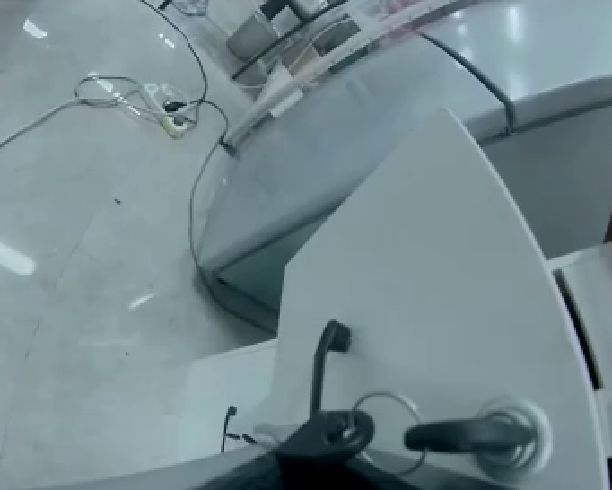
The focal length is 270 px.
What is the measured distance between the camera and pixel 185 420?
456 mm

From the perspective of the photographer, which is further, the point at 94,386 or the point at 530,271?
the point at 94,386

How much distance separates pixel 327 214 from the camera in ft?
1.63

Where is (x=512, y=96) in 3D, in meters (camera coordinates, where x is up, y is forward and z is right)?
(0.214, 0.304, 0.269)

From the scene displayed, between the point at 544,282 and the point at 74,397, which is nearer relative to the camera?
the point at 544,282

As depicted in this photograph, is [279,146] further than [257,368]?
Yes

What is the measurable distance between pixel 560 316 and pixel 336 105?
66.3 cm

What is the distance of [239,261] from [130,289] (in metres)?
0.25

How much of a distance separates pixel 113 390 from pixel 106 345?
88 mm

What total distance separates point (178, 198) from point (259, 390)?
57.4 centimetres

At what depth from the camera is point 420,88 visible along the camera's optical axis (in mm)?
440

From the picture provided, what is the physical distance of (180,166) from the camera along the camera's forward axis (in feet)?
2.56

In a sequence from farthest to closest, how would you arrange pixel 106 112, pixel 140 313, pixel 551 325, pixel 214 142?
pixel 214 142, pixel 106 112, pixel 140 313, pixel 551 325

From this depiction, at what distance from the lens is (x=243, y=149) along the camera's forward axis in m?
0.94

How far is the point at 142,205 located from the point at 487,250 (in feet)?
2.37

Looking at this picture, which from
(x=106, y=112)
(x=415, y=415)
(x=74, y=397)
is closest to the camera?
(x=415, y=415)

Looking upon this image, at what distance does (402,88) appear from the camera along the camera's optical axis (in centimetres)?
47.8

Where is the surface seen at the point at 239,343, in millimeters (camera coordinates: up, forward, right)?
(-259, 678, -181)

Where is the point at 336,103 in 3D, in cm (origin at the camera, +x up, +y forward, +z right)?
(33.9, 63.4, 7.0)

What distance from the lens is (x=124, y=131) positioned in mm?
663

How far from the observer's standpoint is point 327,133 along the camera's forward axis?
22.46 inches

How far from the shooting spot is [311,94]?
0.79m
